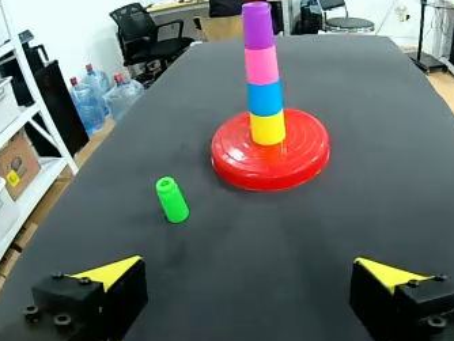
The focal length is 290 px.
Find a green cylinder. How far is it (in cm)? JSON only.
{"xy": [171, 199], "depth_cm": 32.1}
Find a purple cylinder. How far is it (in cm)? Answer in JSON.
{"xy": [258, 37], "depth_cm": 31.2}
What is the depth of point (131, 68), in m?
2.743
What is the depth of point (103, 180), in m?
0.423
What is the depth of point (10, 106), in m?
1.155
